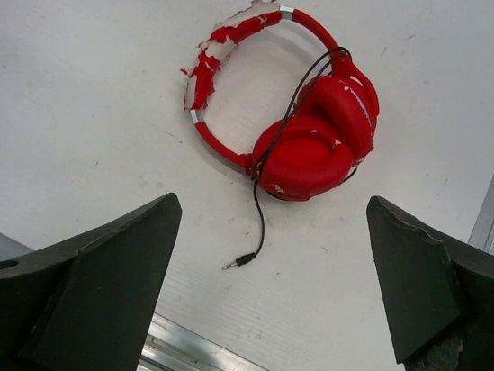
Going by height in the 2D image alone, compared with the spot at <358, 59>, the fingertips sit lower.
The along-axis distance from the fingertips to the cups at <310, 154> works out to 12.7 centimeters.
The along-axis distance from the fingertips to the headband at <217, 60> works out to 21.6 centimeters.
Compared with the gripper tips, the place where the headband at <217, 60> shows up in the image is higher.
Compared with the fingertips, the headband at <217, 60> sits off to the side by 6.5 centimeters left.
